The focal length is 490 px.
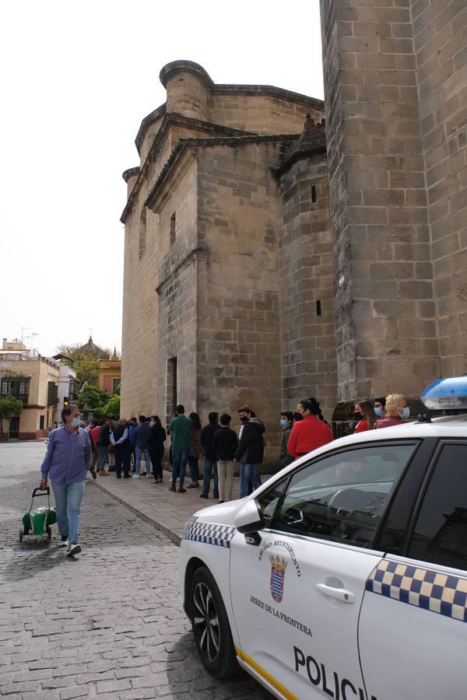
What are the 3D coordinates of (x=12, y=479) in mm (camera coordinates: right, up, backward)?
(-6399, -3758, -14258)

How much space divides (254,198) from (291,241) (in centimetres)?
169

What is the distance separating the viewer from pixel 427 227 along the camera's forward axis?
7.64 metres

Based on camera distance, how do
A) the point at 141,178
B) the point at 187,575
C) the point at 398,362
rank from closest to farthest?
the point at 187,575, the point at 398,362, the point at 141,178

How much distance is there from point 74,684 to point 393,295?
20.7 feet

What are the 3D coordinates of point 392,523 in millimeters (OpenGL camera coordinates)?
(597, -649, -1843)

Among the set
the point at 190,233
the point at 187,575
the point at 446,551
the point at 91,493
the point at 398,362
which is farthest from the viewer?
the point at 190,233

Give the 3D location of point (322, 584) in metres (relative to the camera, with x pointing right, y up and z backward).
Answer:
(0.36, -0.94, -1.97)

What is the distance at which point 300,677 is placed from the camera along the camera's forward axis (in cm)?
208

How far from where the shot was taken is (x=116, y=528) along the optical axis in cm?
729

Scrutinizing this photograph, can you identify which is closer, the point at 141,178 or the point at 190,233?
the point at 190,233

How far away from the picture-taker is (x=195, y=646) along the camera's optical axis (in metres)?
3.34

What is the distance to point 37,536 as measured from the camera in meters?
6.29

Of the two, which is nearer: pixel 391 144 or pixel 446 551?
pixel 446 551

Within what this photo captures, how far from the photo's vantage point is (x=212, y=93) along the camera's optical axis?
1816 cm

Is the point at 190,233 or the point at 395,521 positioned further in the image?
the point at 190,233

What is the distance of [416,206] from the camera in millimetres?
7699

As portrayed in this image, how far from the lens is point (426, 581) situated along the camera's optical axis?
159 cm

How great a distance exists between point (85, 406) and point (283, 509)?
4613 centimetres

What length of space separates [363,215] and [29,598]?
6.60 m

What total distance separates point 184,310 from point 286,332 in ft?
9.28

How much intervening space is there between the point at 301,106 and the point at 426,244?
44.5 feet

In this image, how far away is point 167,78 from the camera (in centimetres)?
1739
